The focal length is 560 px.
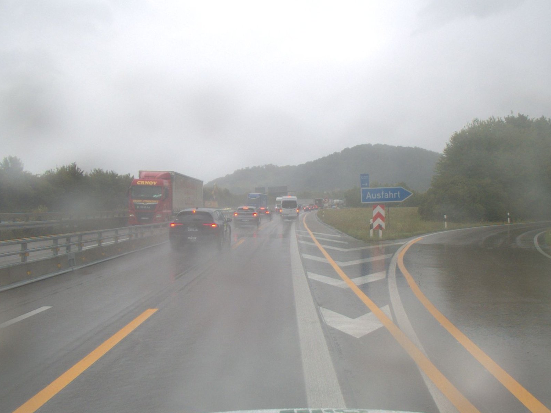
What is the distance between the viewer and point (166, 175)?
41877mm

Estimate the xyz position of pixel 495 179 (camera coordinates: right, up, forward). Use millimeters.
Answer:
(25547, 3002, 63879)

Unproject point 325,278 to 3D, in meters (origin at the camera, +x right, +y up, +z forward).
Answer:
(2.61, -3.54, 28.58)

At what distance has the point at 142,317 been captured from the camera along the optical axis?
307 inches

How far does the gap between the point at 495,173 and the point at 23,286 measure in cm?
6216

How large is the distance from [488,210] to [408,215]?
3451 cm

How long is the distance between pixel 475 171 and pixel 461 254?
125ft

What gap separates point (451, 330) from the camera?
6948mm

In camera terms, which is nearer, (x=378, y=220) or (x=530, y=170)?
(x=378, y=220)

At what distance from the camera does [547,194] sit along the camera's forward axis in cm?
6288

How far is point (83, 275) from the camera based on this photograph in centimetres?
1403

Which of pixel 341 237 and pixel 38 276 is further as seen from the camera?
pixel 341 237

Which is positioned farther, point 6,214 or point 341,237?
point 341,237

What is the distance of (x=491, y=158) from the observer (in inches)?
2511

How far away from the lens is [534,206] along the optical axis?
209 feet

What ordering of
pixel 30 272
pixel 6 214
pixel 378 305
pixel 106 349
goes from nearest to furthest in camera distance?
pixel 106 349 < pixel 378 305 < pixel 6 214 < pixel 30 272

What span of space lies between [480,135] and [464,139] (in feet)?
6.16

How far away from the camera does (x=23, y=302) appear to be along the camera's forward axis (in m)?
11.2

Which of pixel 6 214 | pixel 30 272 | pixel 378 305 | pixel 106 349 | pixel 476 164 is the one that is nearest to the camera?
pixel 106 349

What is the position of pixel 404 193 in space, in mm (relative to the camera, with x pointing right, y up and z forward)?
(8520, 844, 36586)

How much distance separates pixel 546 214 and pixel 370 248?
47.4 metres

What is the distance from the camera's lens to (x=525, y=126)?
3016 inches

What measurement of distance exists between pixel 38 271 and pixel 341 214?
19187 millimetres
